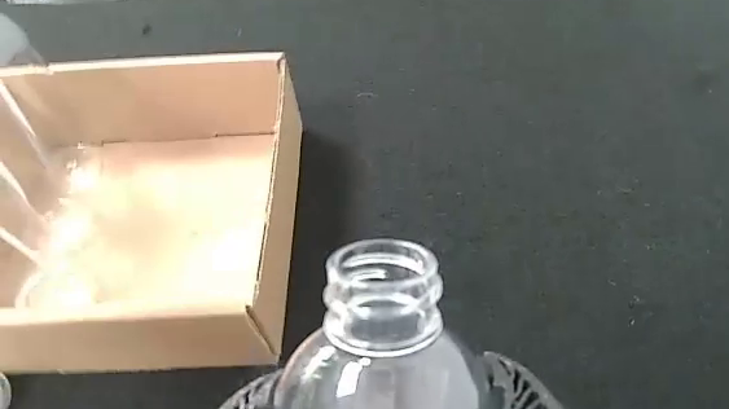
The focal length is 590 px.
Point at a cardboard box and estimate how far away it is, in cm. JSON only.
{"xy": [188, 136], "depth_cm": 32.8}
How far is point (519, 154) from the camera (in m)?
0.298
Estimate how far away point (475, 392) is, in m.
0.111
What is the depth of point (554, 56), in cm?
32.7
